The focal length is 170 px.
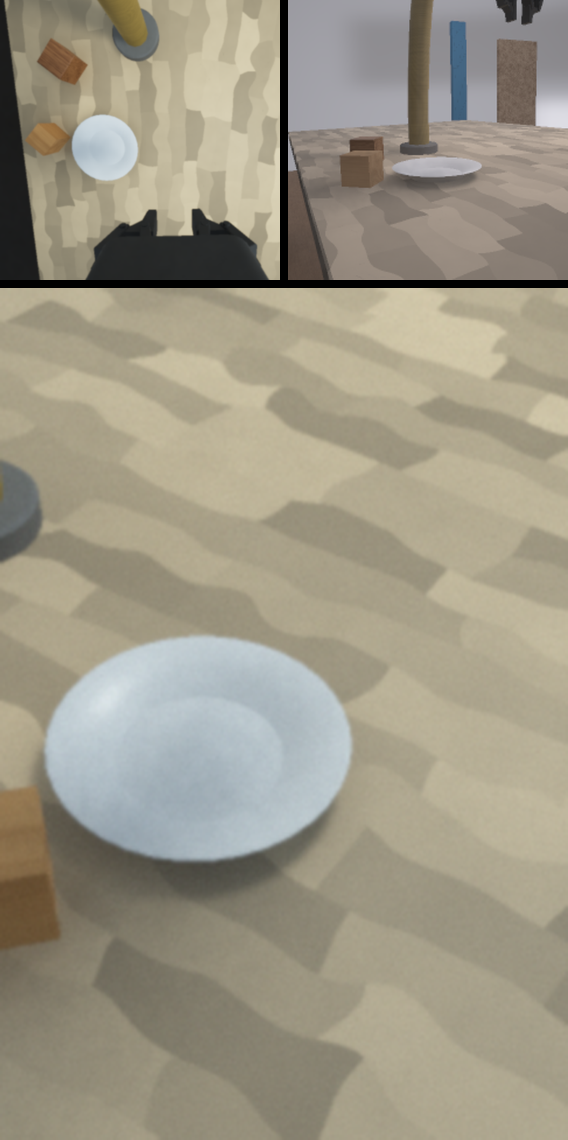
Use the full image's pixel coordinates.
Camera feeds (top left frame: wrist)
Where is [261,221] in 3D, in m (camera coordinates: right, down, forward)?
(0.287, 0.192, 0.345)

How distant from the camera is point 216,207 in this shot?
36.6 cm

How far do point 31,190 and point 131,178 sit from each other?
0.243m

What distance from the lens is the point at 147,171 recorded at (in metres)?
0.393

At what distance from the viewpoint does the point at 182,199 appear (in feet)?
1.253

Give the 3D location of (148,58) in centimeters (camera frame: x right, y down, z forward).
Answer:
(2.5, -16.7, 36.5)

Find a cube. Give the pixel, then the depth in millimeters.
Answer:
[47,138], 382 millimeters

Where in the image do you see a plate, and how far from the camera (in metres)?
(104, 147), 0.404 metres

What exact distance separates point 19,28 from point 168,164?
0.415 m

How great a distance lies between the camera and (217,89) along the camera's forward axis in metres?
0.339

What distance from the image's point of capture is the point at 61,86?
1.355 ft

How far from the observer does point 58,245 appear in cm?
46.6

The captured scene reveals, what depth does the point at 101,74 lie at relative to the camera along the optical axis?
0.391 meters

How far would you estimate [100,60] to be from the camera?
388mm
